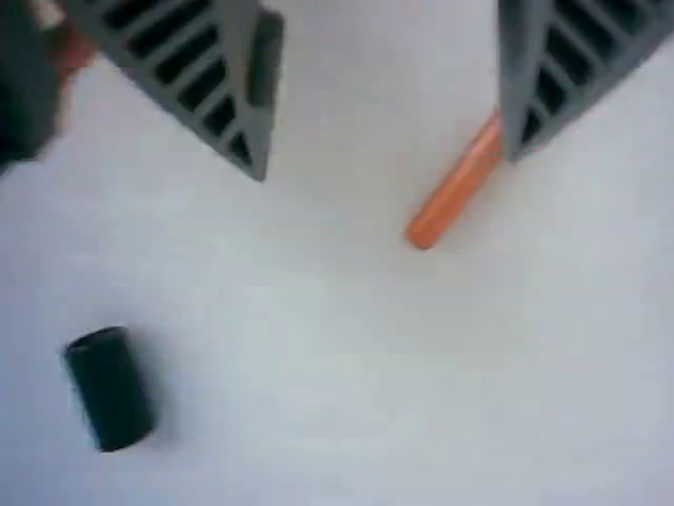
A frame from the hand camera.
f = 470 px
What is the depth value of the black sleeve at pixel x=108, y=387, in m? A rough figure will do. Answer: 0.23
How far away from the viewer does the spot at pixel x=316, y=337 sit, in m? A rough figure will do. Answer: 0.27
Calculate the distance from the spot at pixel x=185, y=290 to the black sleeve at pixel x=108, y=387. Measure in m. A rough figure will do. Answer: 0.06
So is the spot at pixel x=244, y=413 further from the camera than 0.6 m, would you say? Answer: No.
In this image, is the spot at pixel x=112, y=348 over 0.4 m away from the camera? Answer: No.
Give an estimate of the distance between the spot at pixel x=316, y=337 and the spot at pixel x=169, y=470. Measure in m. A rough figure will do. Answer: 0.10
